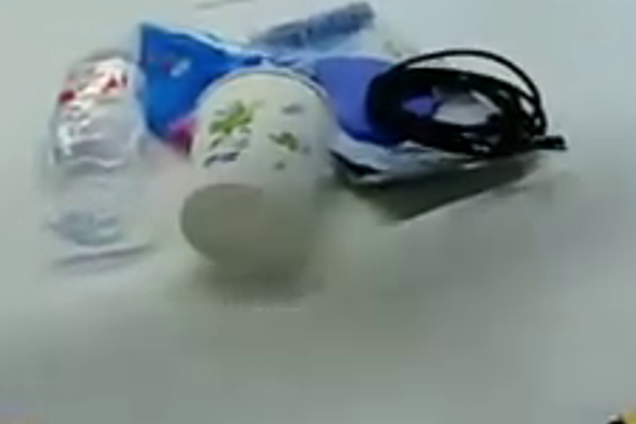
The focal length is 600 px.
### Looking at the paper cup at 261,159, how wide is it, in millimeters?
Something like 59 mm.

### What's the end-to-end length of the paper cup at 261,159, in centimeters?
Around 10.0 cm, longest side.

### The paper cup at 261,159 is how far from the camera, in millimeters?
Maybe 249 mm.

